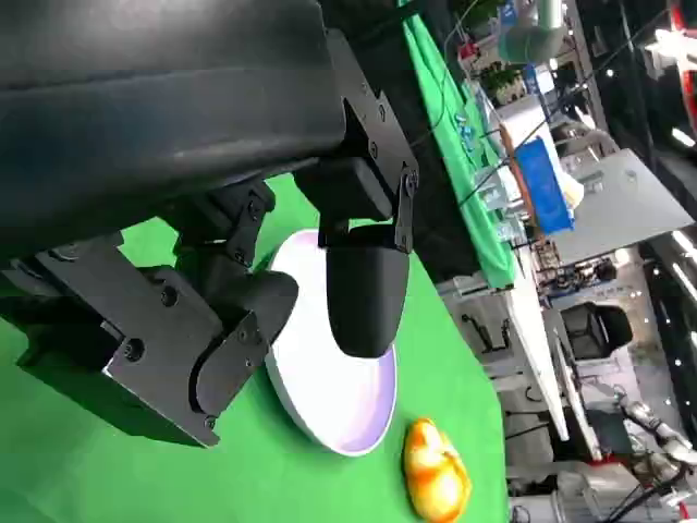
Can you tell if the surface at (655, 158) is closer to the camera than the plate at (349, 408)? Reply YES or NO. NO
Range to the surface at (536, 382)? Roughly is fine. Write numbers in words. four feet
I'm trying to figure out how much farther back the surface at (609, 37) is than the surface at (51, 441). Any idea? Roughly is fine. Write numbers in words. fourteen feet
From the camera, how far is the surface at (647, 107)? Roughly is fine. Write numbers in words. sixteen feet
Please tell me whether the surface at (570, 251) or the surface at (547, 195) is farther from the camera. the surface at (570, 251)
Report the point-to-point distance between the plate at (349, 408) and the surface at (647, 107). Roughly is fine. Write numbers in words. nineteen feet
